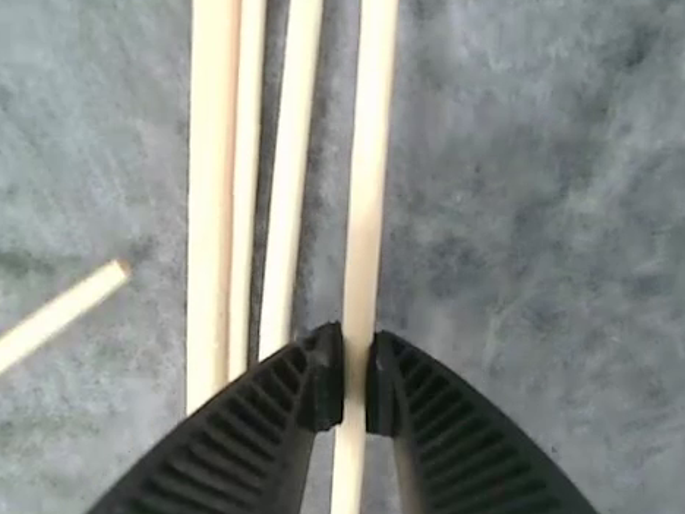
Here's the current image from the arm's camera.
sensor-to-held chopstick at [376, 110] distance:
12 cm
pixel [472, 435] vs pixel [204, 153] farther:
pixel [204, 153]
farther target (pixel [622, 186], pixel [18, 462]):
pixel [18, 462]
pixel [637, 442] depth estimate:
13 cm
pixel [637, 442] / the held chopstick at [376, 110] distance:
8 cm
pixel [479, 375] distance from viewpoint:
13 cm
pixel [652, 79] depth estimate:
12 cm
